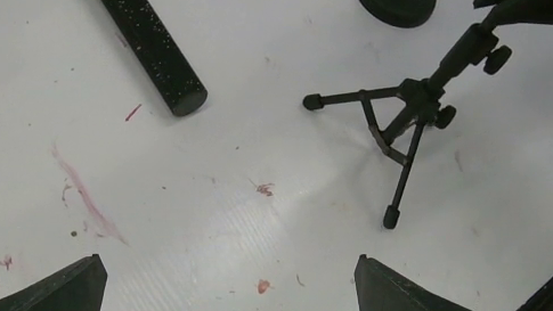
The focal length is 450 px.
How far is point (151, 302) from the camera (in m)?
0.367
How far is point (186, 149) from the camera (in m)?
0.422
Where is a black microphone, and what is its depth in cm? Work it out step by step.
Position in the image: (155, 48)
Edges: (118, 29), (150, 7)
Apparent size = sqrt((150 - 118)**2 + (29 - 7)**2) = 39 px
Real size ~ 3.7 cm
Depth = focal length * real size / apparent size = 450 * 3.7 / 39 = 42.7 cm
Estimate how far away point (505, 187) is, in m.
0.496
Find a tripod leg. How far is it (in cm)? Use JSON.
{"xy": [393, 211], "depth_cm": 42.7}
